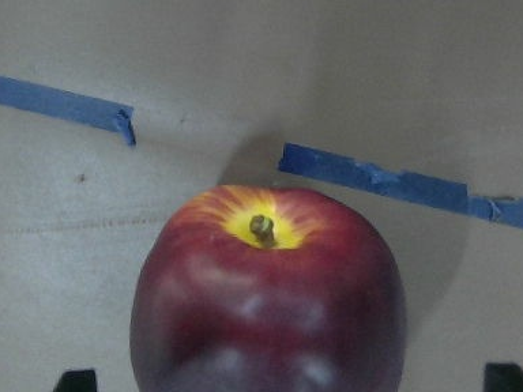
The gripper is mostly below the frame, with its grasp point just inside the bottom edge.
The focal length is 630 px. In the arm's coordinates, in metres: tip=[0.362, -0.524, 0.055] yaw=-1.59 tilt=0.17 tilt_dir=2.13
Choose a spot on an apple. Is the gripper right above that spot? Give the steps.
Apple: at (268, 321)
Going straight down, the gripper lands at: (286, 380)
Error right in the image ~ -0.004 m
Error up in the image ~ 0.019 m
Image right, in the arm's axes = (cos(yaw), sin(yaw)) = (cos(-1.59), sin(-1.59)) = (-0.019, -1.000)
Image up, in the arm's axes = (-sin(yaw), cos(yaw)) = (1.000, -0.019)
Move = error right * image right + error up * image up = -0.004 * (-0.019, -1.000) + 0.019 * (1.000, -0.019) = (0.019, 0.004) m
New position = tip + move = (0.362, -0.524) + (0.019, 0.004) = (0.381, -0.520) m
Distance to move = sqrt(0.019**2 + 0.004**2) = 0.019 m
Lined up (within 0.02 m)? 0.019 < 0.02, so yes
